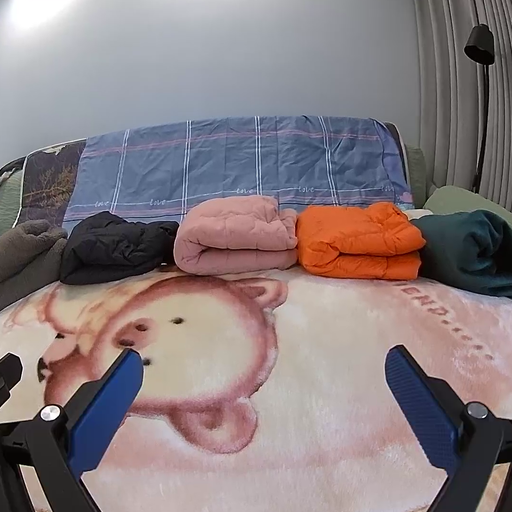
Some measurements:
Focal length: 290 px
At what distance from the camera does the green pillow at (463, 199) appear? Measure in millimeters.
~961 mm.
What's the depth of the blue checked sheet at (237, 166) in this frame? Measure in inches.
~45 in.
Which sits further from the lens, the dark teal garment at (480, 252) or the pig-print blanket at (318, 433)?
The dark teal garment.
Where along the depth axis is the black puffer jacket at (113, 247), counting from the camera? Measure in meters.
~0.46 m.
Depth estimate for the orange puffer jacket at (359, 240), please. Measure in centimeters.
~45 cm.
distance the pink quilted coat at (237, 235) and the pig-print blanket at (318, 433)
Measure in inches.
~13 in.
